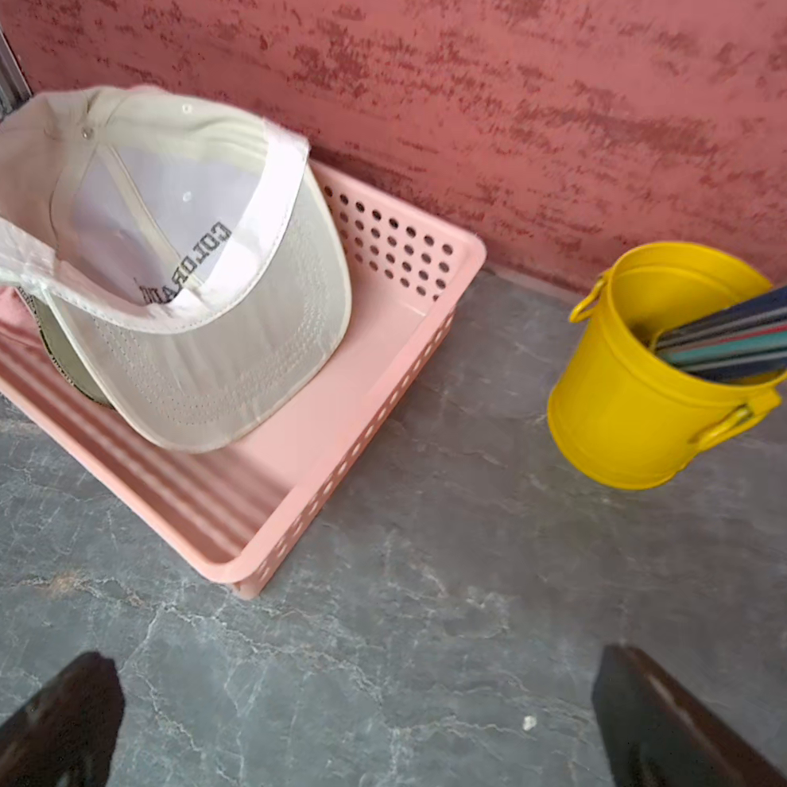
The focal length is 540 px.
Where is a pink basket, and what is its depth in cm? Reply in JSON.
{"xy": [236, 502], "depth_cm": 33.6}
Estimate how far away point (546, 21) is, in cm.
33.4
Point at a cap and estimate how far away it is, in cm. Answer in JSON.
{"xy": [141, 203], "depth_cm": 39.3}
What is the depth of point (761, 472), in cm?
35.3
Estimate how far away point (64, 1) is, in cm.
51.9
